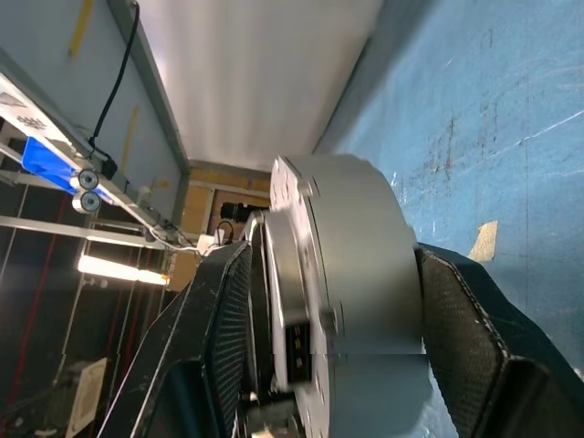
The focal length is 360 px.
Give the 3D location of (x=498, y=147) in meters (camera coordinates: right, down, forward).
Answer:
(0.137, -0.048, 0.234)

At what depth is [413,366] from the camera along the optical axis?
0.283ft

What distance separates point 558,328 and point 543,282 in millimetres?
23

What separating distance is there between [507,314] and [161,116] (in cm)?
92.7

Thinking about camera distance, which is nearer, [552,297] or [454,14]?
[552,297]

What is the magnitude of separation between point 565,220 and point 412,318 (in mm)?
137

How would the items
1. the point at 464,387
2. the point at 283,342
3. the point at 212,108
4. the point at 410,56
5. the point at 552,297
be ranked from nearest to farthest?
the point at 464,387
the point at 283,342
the point at 552,297
the point at 410,56
the point at 212,108

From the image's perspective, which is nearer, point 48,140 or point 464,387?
point 464,387

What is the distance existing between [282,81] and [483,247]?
0.754m

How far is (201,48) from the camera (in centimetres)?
77.2

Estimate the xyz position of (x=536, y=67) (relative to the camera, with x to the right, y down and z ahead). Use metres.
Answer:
(0.149, -0.092, 0.215)

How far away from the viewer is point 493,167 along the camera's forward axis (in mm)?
236

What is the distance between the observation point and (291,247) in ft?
0.325

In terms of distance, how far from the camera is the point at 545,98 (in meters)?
0.202

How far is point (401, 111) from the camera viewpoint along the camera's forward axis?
1.446ft

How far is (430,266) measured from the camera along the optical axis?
8.2 cm

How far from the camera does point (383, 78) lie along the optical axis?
56.0 centimetres

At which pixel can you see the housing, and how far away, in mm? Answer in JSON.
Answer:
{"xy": [360, 265], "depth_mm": 84}
